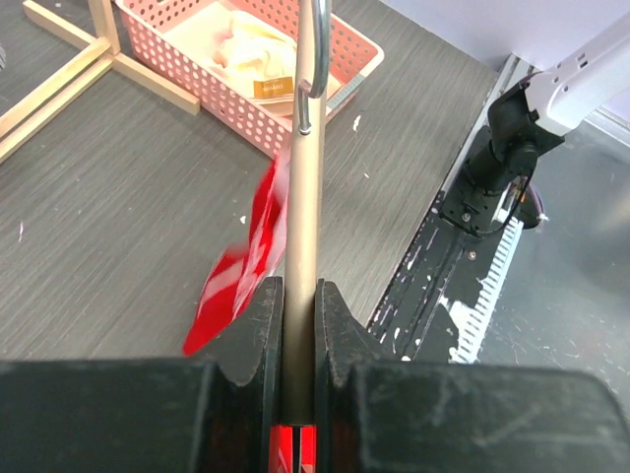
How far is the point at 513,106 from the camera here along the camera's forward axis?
1.682ft

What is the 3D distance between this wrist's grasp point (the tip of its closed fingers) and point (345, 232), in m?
0.399

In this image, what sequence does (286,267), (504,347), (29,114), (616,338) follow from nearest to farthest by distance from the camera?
(286,267) → (29,114) → (504,347) → (616,338)

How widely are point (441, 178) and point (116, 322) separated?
46.6 cm

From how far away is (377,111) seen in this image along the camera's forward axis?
649mm

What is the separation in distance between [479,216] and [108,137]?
0.498 metres

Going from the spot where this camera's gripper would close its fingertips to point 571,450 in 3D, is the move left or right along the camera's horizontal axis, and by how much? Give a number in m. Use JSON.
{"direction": "right", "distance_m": 0.026}

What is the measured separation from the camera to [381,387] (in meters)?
0.034

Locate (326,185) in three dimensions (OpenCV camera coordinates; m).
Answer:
(0.014, -0.067, 0.568)

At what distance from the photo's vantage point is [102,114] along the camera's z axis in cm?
53.0

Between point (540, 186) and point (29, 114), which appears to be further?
point (540, 186)

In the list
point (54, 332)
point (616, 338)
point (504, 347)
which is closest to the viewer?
point (54, 332)

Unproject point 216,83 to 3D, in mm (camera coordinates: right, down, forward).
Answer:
(-119, -184, 508)

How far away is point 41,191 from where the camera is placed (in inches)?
18.47

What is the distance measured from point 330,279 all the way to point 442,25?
0.586m

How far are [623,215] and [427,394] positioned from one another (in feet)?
2.622

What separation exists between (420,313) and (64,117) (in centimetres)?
50.1

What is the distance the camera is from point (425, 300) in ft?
1.733

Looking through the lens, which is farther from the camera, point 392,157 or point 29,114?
point 392,157

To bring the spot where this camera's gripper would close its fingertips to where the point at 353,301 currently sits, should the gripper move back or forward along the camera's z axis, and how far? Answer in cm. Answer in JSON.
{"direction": "forward", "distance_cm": 35.8}

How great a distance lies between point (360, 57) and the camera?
23.63 inches

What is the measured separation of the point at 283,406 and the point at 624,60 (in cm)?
48.1

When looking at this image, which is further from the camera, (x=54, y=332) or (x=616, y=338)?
(x=616, y=338)

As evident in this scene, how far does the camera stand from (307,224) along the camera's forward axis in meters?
0.136

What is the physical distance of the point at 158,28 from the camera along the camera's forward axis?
591mm

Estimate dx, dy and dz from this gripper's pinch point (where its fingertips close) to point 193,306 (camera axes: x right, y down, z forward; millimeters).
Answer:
(-125, 58, 309)

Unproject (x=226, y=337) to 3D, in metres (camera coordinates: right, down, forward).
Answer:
(-0.019, 0.022, 0.090)
